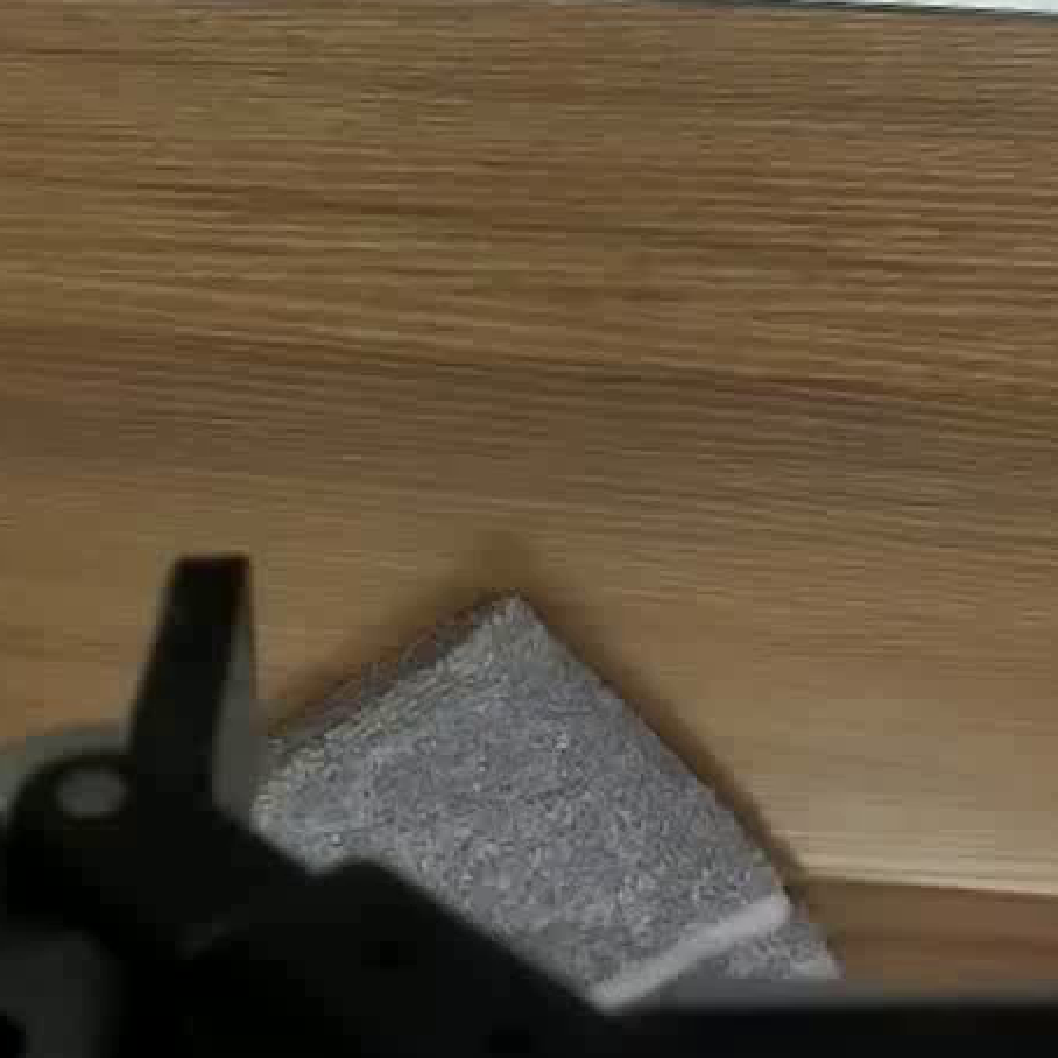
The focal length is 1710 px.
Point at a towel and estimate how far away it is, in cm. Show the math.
Pixel: (530, 795)
Endpoints: (325, 683), (808, 917)
Apparent size = √((808 - 325)² + (917 - 683)²) = 537 px
Physical size ≈ 17.7 cm
Distance = focal length × physical size / apparent size = 1710 × 17.7 / 537 = 56.4 cm
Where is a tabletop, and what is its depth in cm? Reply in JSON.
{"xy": [809, 283], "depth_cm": 49.0}
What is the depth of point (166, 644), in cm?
14.3
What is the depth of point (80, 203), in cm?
49.6
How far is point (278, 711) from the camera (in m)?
0.567
